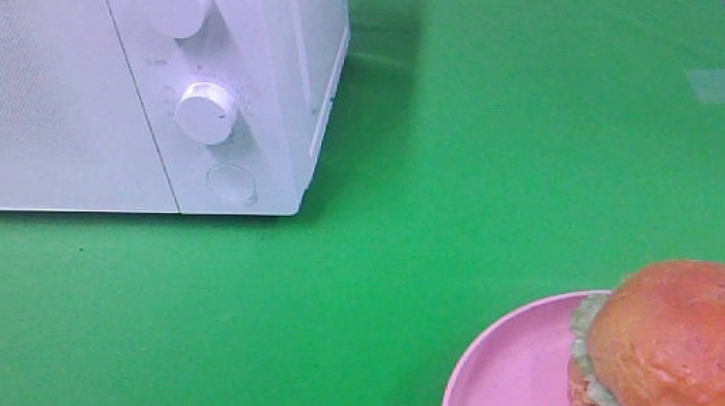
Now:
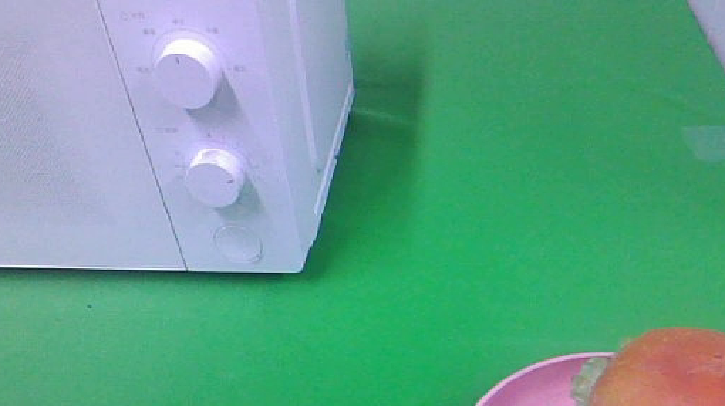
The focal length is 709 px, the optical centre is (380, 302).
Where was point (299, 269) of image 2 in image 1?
[294, 211]
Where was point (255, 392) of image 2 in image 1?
[251, 333]
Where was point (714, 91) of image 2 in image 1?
[718, 33]
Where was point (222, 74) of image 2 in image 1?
[212, 1]
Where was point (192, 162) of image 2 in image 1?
[182, 96]
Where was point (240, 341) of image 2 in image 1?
[236, 283]
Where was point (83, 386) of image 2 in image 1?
[77, 328]
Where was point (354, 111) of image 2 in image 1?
[351, 55]
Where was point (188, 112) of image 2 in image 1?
[177, 42]
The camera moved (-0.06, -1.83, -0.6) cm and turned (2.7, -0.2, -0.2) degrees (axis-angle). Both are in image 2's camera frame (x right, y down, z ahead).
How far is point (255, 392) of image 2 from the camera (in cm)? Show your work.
Match in image 1: (251, 333)
Lens distortion: small
Corrected for the turn = (251, 333) rotated by (-2.7, 0.2, 0.2) degrees = (253, 366)
Shift in y = 366 - 392 = -26 px
Pixels from centre = 366 - 302 = 64 px
Depth = (focal length · move down - pixels from centre · move ahead) / shift = (709 · (-1.83) - 64 · (-0.6)) / (-26) = (-1297.47 - (-38.4)) / (-26) = -1259.07 / (-26) = 48.4 cm
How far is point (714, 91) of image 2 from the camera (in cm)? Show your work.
Match in image 1: (718, 33)
Lens distortion: small
Corrected for the turn = (718, 33) rotated by (-2.7, 0.2, 0.2) degrees = (716, 71)
Shift in y = 71 - 91 = -20 px
Pixels from centre = 71 - 302 = -231 px
Depth = (focal length · move down - pixels from centre · move ahead) / shift = (709 · (-1.83) - (-231) · (-0.6)) / (-20) = (-1297.47 - 138.6) / (-20) = -1436.07 / (-20) = 71.8 cm
